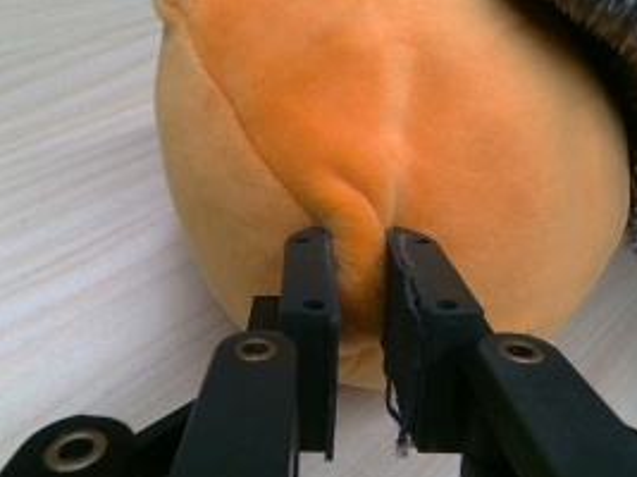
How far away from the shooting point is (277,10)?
10.7cm

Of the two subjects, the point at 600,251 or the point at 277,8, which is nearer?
the point at 277,8

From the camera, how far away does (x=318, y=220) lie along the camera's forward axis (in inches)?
3.86

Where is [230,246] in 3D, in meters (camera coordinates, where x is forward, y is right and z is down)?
(0.107, -0.018, 0.002)

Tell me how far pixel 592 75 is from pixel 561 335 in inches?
4.16

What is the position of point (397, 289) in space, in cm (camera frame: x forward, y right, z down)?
(8.8, 1.3, 0.9)

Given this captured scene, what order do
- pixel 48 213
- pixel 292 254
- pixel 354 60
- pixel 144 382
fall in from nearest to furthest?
pixel 292 254, pixel 354 60, pixel 144 382, pixel 48 213

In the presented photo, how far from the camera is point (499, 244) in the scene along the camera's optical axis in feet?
0.343

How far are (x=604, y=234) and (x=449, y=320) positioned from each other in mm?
74

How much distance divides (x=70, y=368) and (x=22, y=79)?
0.129 meters

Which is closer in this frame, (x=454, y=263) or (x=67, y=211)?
(x=454, y=263)

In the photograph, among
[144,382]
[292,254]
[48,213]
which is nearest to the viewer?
[292,254]

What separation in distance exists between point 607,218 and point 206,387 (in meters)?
0.110

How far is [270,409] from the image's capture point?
0.196ft

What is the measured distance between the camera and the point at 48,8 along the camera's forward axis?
0.788 ft

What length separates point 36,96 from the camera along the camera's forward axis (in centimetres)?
20.8

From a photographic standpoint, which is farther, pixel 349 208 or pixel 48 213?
pixel 48 213

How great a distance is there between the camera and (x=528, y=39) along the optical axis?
0.418ft

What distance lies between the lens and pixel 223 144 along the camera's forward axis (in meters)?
0.099

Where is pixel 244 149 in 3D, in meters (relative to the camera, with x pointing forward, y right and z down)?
(0.099, -0.014, -0.017)

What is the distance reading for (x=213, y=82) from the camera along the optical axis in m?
0.100

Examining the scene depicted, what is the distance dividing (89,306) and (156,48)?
13.4cm

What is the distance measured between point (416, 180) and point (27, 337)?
12.7 cm
